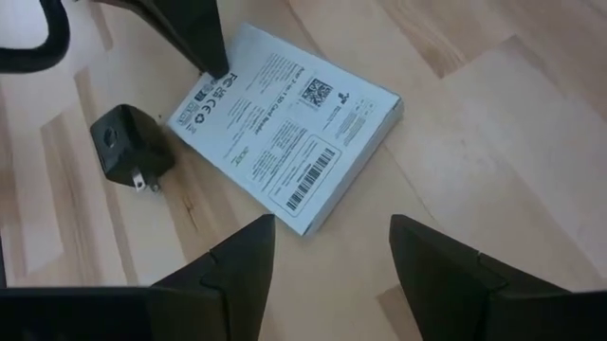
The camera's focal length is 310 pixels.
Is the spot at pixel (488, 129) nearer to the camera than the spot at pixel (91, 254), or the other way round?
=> The spot at pixel (488, 129).
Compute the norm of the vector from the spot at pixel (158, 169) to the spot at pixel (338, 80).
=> ~12.3 cm.
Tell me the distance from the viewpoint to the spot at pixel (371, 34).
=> ~18.4 cm.
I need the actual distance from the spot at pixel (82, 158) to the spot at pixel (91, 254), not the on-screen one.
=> ~7.4 cm.
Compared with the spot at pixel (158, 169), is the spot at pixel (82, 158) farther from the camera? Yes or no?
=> Yes.
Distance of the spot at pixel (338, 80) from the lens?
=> ~16.5 cm.
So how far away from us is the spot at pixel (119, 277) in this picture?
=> ~19.6 cm.
